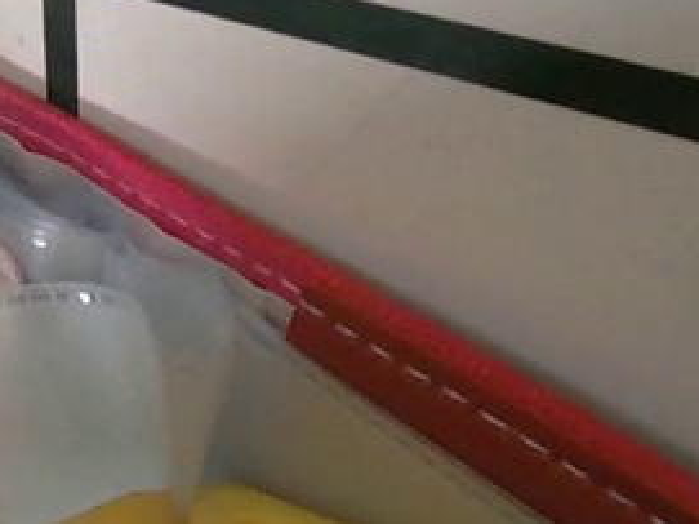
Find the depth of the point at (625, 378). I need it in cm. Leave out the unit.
7.4
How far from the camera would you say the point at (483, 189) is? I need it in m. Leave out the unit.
0.073
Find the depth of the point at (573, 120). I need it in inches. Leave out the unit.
2.7
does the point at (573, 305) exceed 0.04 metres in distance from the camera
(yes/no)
Yes
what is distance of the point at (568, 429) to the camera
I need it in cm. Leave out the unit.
7.5
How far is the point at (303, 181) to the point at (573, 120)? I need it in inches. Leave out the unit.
0.9
